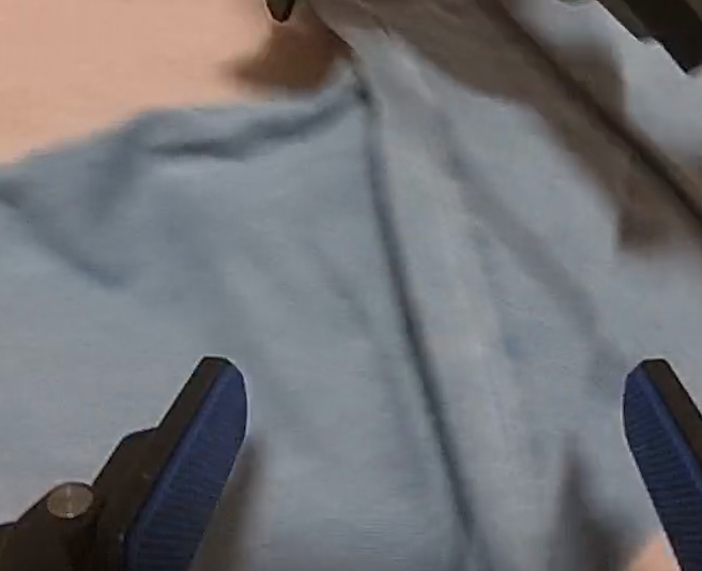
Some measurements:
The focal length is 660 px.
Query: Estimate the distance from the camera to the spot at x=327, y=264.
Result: 177 mm
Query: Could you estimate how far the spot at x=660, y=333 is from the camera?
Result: 159 mm
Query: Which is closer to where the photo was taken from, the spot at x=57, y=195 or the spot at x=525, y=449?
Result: the spot at x=525, y=449
